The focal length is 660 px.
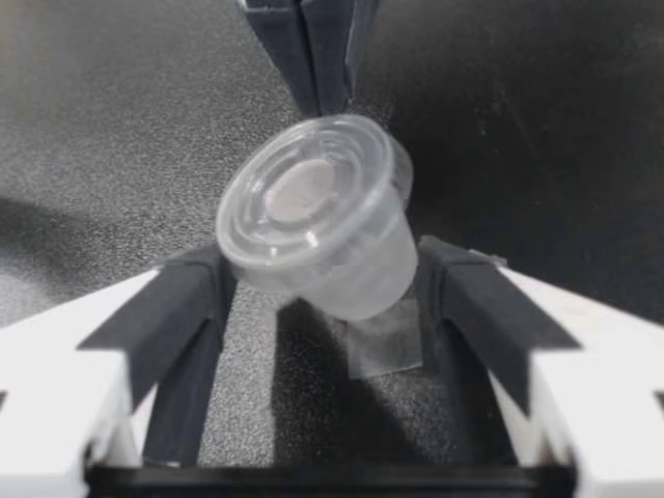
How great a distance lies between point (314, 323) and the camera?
0.507 ft

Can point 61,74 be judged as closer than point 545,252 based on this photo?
No

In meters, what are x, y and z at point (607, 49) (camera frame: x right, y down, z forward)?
(0.065, -0.049, 0.153)

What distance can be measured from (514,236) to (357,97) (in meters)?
0.059

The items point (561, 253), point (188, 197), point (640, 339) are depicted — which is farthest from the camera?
point (188, 197)

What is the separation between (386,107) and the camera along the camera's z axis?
17.1 cm

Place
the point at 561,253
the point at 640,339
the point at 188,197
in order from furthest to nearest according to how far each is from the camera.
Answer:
the point at 188,197 > the point at 561,253 > the point at 640,339

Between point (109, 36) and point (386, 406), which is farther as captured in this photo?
point (109, 36)

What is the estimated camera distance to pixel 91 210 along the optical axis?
19.6 cm

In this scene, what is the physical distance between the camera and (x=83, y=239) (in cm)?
19.3

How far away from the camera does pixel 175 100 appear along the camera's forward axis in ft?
0.657

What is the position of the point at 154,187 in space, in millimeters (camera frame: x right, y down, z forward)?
(-50, -21, 190)

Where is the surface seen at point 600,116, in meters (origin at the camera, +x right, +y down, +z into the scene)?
(0.061, -0.032, 0.147)

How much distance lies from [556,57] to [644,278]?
0.195 ft

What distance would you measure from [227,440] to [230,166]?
74 mm

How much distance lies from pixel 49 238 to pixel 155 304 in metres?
0.130

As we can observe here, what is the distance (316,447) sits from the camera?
0.142 m

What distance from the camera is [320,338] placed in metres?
0.152

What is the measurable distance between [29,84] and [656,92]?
0.199 metres

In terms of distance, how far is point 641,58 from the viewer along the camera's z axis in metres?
0.149

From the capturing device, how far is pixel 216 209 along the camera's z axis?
0.178m

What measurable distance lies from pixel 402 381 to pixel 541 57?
8.5 cm

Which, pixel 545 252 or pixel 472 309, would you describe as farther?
pixel 545 252
